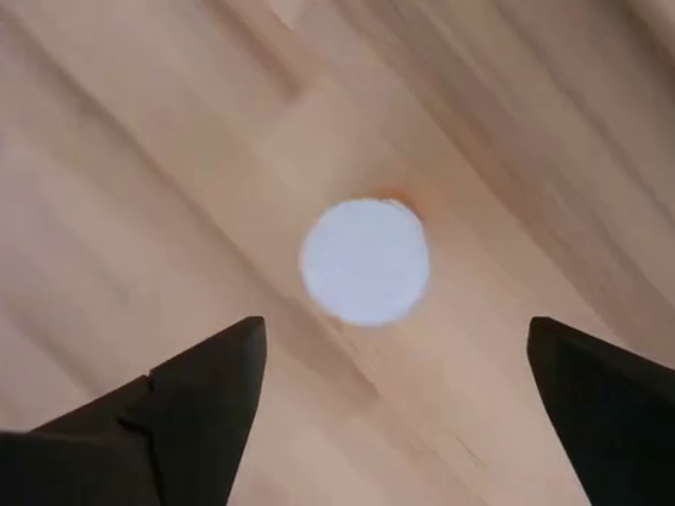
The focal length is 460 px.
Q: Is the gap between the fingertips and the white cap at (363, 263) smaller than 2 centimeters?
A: no
